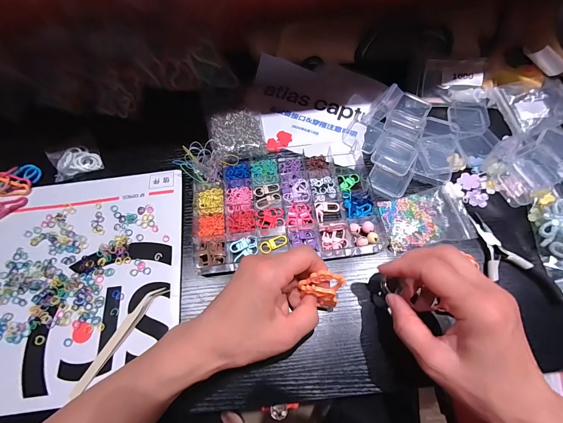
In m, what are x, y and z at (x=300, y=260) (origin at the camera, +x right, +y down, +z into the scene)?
(0.016, 0.042, 0.242)

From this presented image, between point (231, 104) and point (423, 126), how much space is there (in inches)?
10.31

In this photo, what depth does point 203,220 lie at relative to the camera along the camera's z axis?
1.087ft

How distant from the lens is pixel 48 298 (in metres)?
0.30

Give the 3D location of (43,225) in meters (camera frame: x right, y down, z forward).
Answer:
(-0.280, 0.017, 0.334)

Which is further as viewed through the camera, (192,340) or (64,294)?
(64,294)

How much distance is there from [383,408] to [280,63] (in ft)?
1.79

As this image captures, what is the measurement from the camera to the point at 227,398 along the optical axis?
26.4 centimetres

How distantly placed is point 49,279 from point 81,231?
0.192 feet

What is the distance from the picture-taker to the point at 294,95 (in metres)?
0.41

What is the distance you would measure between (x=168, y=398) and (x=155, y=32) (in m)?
0.43

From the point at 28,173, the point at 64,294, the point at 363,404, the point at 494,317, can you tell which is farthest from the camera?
the point at 363,404

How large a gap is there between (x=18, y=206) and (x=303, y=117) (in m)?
0.38

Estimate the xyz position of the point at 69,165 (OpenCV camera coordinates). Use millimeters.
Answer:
(-266, -57, 356)

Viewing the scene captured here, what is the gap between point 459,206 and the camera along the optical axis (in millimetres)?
334

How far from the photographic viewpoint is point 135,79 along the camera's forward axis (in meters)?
0.39

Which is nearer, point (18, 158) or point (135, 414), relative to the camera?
point (135, 414)

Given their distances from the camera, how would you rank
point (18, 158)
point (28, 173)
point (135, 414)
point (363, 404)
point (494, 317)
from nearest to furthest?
point (494, 317)
point (135, 414)
point (28, 173)
point (18, 158)
point (363, 404)

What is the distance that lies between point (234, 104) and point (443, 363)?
14.88 inches

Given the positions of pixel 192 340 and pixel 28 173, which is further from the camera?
pixel 28 173

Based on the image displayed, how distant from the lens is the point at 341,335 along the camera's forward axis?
0.29 m

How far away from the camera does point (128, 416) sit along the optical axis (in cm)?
21.3

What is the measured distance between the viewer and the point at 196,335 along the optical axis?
230 millimetres
